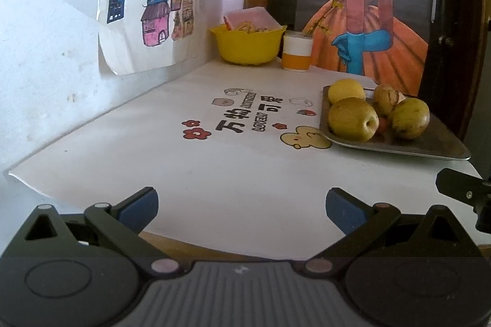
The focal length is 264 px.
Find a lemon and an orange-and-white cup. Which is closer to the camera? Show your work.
Lemon: at (345, 90), depth ≈ 37.5 cm
Orange-and-white cup: at (296, 50), depth ≈ 65.5 cm
Comparison: 37.5 < 65.5
Closer: lemon
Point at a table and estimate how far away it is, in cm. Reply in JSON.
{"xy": [169, 164], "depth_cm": 22.1}
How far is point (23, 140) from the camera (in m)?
0.184
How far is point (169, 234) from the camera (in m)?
0.147
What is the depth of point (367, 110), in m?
0.267
